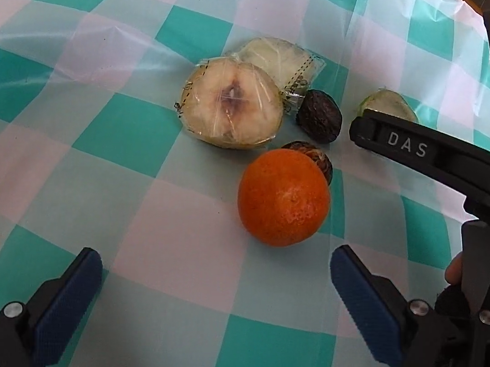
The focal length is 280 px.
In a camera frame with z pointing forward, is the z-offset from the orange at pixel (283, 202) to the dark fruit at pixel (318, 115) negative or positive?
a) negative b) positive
b)
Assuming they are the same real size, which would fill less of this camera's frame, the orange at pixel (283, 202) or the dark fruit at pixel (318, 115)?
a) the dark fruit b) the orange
a)
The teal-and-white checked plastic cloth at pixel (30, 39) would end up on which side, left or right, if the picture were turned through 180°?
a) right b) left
a)
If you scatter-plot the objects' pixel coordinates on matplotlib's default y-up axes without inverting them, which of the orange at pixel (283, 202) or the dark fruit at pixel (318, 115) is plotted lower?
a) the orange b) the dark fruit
b)
